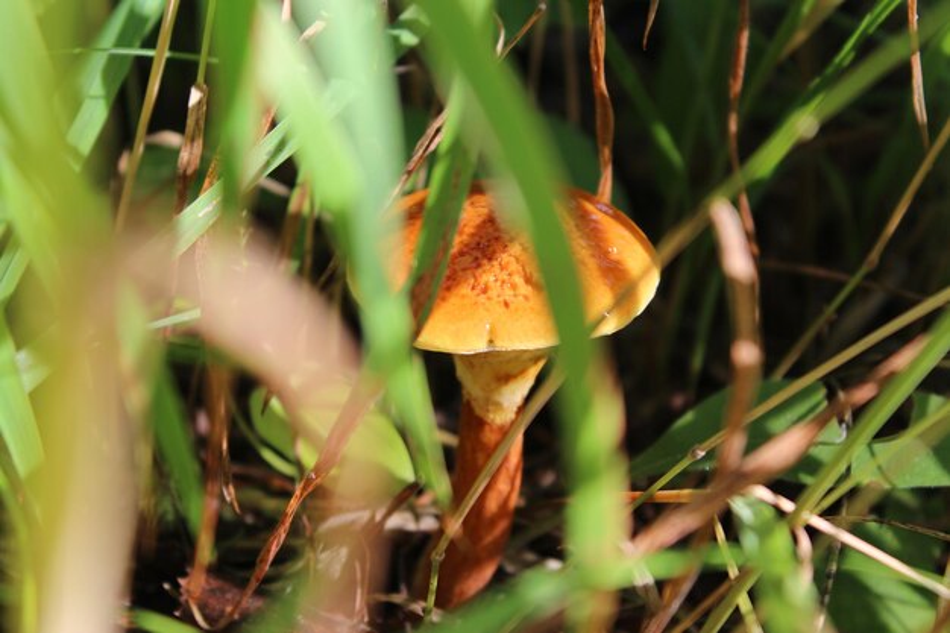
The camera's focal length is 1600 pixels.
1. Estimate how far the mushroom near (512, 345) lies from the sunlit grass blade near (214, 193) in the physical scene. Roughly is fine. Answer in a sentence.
From the sunlit grass blade near (214, 193) to the mushroom near (512, 345) it is 59 millimetres.
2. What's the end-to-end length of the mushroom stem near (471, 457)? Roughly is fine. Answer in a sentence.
Lengthwise, the mushroom stem near (471, 457) comes in at around 55 millimetres.
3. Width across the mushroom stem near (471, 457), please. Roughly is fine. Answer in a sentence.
The real-world width of the mushroom stem near (471, 457) is close to 14 millimetres.
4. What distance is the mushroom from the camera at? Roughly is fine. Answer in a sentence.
The distance from the camera to the mushroom is 287 millimetres.
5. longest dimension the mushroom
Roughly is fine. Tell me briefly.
Along its longest axis, the mushroom measures 82 millimetres.
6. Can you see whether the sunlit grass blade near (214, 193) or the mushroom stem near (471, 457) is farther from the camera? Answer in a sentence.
For the sunlit grass blade near (214, 193) versus the mushroom stem near (471, 457), the deeper object is the mushroom stem.
